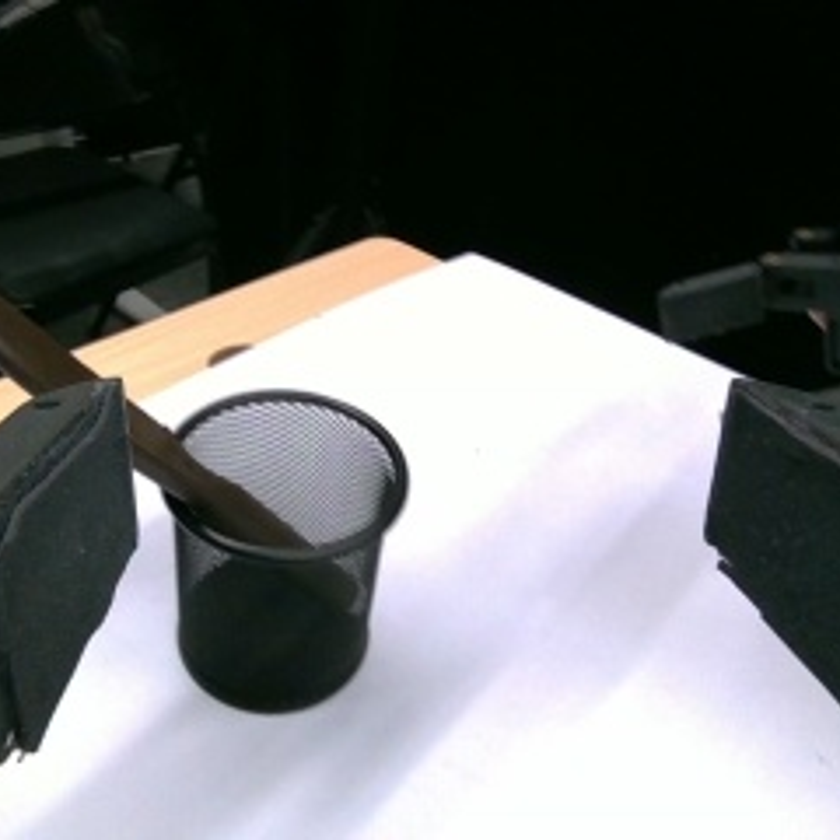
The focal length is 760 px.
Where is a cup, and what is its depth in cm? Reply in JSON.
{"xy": [274, 603], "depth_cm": 26.5}
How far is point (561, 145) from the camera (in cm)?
130.8
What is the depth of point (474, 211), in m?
1.481
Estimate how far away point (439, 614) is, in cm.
35.7
